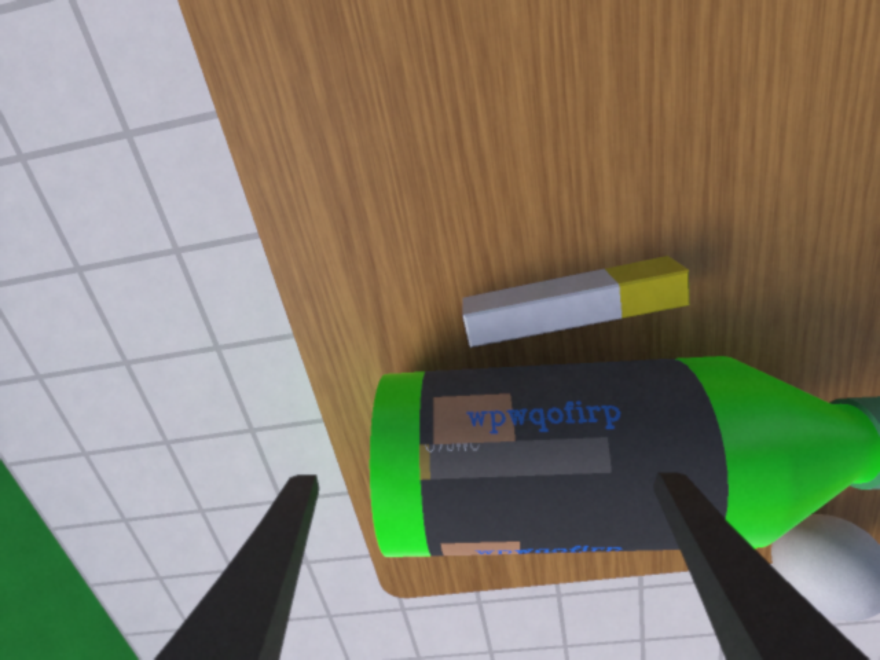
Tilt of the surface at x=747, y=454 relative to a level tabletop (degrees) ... 34
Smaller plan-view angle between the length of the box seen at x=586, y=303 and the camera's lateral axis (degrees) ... 13
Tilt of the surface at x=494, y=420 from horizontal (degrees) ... 60
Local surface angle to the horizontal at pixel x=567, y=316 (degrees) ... 0
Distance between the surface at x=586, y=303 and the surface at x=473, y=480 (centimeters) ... 7
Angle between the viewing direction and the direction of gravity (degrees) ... 24
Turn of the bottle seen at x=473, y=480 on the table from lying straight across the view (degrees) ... 5
